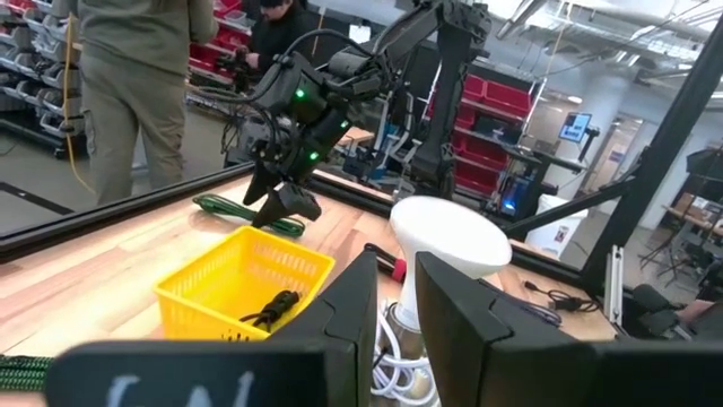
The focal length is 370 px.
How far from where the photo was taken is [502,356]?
0.181 feet

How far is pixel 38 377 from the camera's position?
0.769 feet

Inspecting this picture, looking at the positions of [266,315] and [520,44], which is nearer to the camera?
[266,315]

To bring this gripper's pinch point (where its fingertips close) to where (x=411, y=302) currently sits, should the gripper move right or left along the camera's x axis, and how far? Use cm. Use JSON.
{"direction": "right", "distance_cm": 3.0}

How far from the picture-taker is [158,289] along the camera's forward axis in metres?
0.275

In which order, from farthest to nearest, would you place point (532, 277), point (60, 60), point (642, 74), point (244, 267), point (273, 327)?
1. point (642, 74)
2. point (60, 60)
3. point (532, 277)
4. point (244, 267)
5. point (273, 327)

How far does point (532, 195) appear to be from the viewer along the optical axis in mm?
3514

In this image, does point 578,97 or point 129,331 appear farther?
point 578,97

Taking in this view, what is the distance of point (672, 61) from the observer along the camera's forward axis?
3.788 meters

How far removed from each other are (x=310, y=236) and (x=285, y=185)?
0.455 feet

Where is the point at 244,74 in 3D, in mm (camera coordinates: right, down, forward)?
(-713, -790, 2166)

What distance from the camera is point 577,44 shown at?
3.980 metres

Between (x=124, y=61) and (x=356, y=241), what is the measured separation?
3.585 ft

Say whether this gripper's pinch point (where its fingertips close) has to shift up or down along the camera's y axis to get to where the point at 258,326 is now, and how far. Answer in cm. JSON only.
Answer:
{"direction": "down", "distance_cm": 9.3}

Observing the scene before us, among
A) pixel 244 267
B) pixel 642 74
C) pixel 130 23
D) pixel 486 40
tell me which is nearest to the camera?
pixel 244 267

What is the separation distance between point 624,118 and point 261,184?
4619 millimetres

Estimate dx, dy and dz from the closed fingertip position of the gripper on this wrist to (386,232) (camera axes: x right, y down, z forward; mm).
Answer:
(32, 29, 587)

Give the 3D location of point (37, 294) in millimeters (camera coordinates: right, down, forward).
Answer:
(-276, 74, 305)

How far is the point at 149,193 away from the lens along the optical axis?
50.2cm

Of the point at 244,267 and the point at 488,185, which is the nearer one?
the point at 244,267

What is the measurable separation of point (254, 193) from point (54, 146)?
2.810 metres

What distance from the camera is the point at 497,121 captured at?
4076 mm

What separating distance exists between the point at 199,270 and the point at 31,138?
10.293 ft

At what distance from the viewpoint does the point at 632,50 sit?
3.857 meters

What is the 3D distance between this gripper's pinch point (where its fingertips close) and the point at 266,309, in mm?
279

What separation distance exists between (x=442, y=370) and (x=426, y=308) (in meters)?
0.015

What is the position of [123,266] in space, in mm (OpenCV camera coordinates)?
(-247, 61, 372)
